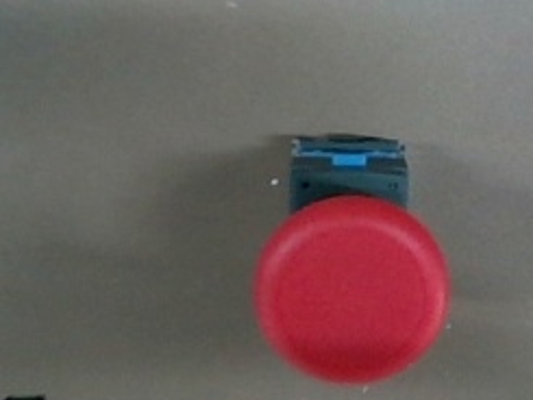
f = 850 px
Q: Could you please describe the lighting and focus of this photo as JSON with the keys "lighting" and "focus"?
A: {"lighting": "dim, with soft shadows", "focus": "slightly soft, with little fine detail"}
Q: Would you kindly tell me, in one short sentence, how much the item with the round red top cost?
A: I'm sorry, but I can't tell its price from the photo.
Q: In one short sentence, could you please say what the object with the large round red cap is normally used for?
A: It looks like a push button, which is normally pressed to control a machine, often to stop it in an emergency.
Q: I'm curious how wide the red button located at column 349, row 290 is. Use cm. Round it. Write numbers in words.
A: four centimetres
